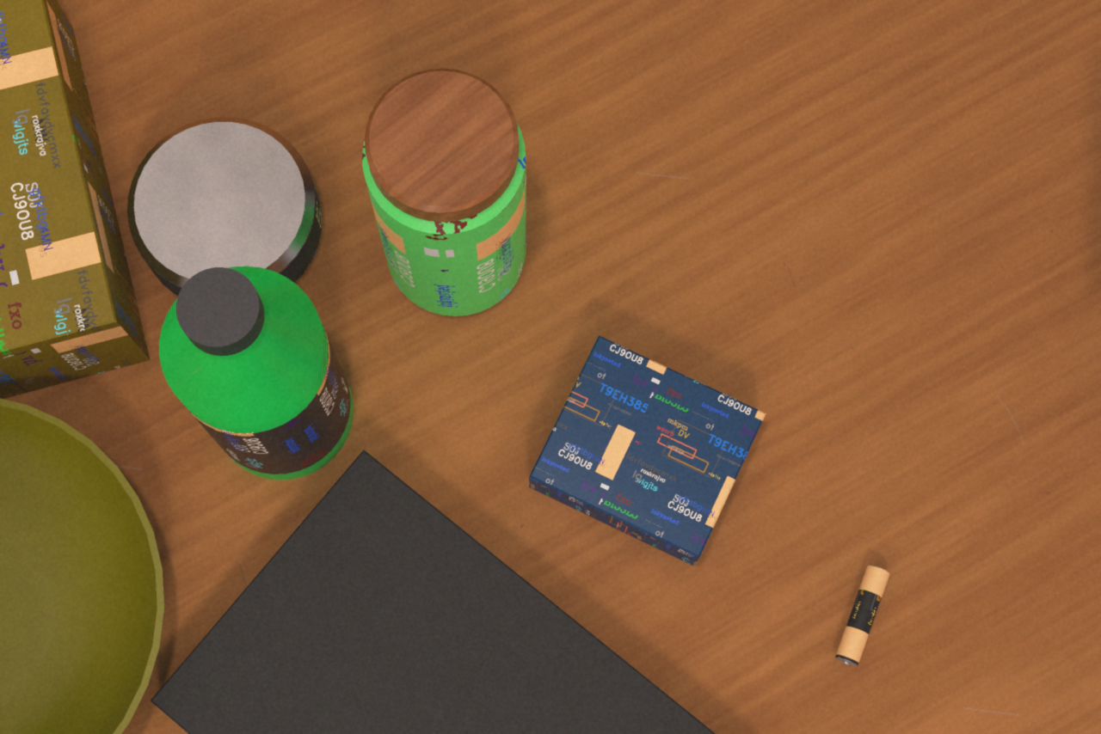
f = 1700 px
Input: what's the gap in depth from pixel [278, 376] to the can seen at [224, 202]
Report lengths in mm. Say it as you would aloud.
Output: One hundred twenty-one millimetres.
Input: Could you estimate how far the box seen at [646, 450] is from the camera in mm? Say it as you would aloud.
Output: Seven hundred forty-nine millimetres.
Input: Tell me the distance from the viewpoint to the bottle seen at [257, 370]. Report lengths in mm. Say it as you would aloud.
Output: Six hundred thirty-eight millimetres.
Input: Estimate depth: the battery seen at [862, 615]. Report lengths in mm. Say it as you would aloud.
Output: Seven hundred fifty millimetres.
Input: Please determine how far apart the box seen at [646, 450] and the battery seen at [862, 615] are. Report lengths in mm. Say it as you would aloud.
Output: One hundred twenty millimetres.
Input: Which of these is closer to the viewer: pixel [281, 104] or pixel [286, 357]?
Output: Pixel [286, 357].
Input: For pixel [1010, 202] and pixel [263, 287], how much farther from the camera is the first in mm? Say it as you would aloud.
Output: One hundred sixty-one millimetres.
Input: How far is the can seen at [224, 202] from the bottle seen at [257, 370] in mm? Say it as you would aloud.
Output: One hundred fifty-four millimetres.
